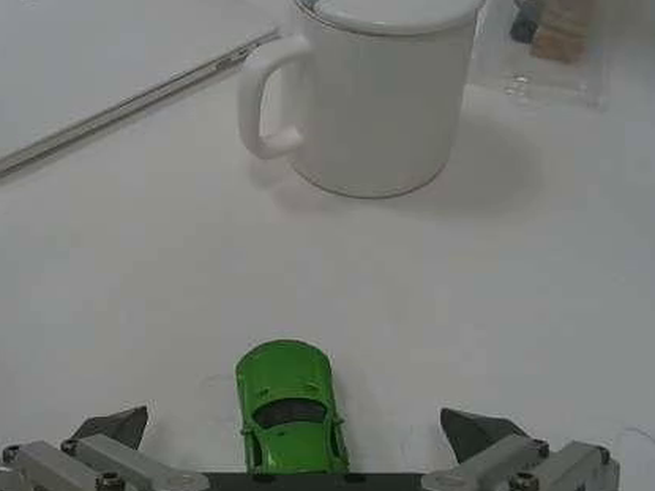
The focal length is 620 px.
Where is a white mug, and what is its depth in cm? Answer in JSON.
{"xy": [370, 70], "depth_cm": 26.3}
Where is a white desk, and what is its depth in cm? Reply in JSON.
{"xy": [68, 291], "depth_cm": 28.6}
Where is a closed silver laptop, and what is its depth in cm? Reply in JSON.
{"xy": [37, 22], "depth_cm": 40.6}
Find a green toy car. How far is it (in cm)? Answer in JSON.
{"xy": [291, 406], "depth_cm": 22.8}
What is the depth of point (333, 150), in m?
0.299
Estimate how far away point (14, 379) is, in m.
0.259
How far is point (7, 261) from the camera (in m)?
0.298
